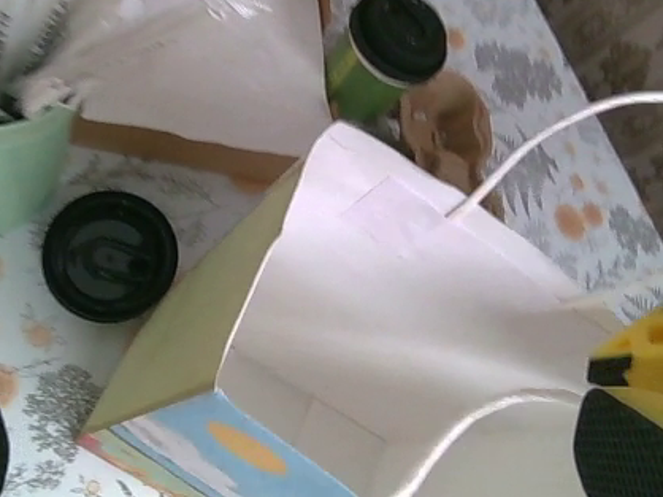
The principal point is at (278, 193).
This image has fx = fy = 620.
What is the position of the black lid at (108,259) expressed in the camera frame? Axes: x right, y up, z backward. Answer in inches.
(-4.7, -1.8, -17.0)

